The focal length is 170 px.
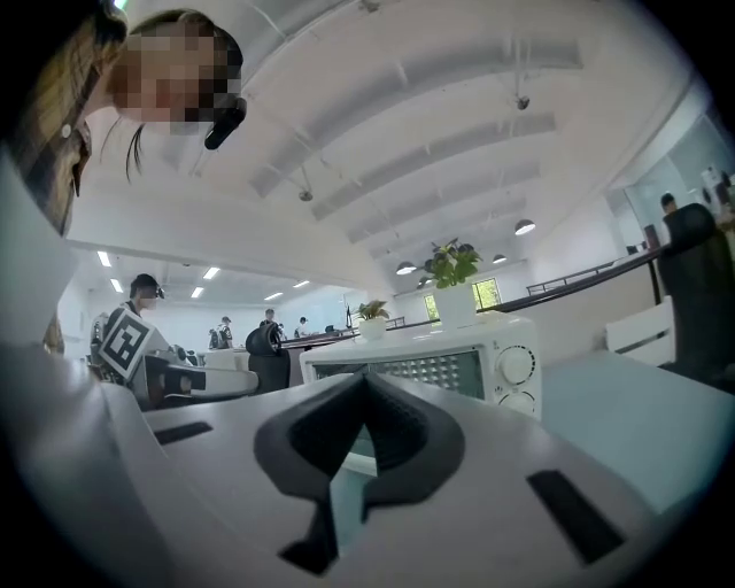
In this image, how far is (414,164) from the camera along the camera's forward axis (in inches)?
106.97

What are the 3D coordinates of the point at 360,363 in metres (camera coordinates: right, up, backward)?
(-0.016, -0.125, -0.291)

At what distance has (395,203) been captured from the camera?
3633 mm

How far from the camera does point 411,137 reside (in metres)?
2.20

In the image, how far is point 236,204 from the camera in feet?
7.57

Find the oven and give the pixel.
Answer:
[459, 368]

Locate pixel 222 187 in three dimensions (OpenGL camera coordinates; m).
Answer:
(-2.374, 1.685, -2.045)

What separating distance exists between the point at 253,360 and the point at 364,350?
984mm

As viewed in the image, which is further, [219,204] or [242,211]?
[242,211]

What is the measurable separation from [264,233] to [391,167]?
102.38 inches

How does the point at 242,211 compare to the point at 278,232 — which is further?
the point at 278,232

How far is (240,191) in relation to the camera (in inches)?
90.83

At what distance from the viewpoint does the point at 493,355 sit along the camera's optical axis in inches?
7.45

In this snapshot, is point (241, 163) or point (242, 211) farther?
point (242, 211)

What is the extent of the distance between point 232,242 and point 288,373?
101.65 inches

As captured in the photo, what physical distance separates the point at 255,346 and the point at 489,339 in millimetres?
1084

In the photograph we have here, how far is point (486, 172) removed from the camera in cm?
273.8

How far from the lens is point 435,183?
122.52 inches
